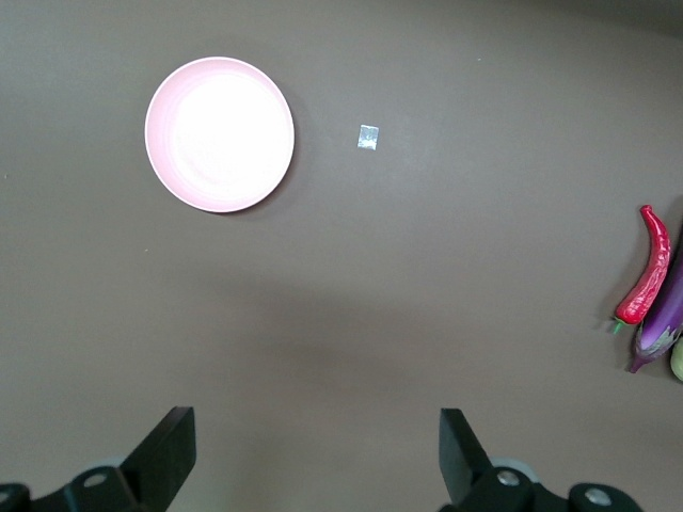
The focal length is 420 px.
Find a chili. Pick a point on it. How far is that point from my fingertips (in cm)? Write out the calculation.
Where the fingertips would meet: at (318, 416), depth: about 16.4 cm
Chili: at (656, 269), depth: about 53.6 cm
Forward = object depth - fingertip depth = 53.6 - 16.4 = 37.2 cm
Right of the fingertips: about 41.9 cm
Down from the fingertips: about -5.1 cm
Straight-line distance = sqrt(forward^2 + right^2 + down^2) = sqrt(37.2^2 + 41.9^2 + (-5.1)^2) = 56.3 cm
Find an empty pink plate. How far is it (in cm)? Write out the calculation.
Pixel: (220, 134)
Opposite edges: (165, 80), (274, 189)
Span in pixels = sqrt((274 - 165)^2 + (189 - 80)^2) = 154 px
Real span: about 19.9 cm
Depth = focal length * real span / span in pixels = 420 * 19.9 / 154 = 54.3 cm
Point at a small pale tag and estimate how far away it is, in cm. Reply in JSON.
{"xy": [369, 137], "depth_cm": 55.3}
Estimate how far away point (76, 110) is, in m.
0.565
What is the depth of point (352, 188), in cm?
56.2
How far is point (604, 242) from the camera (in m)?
0.557
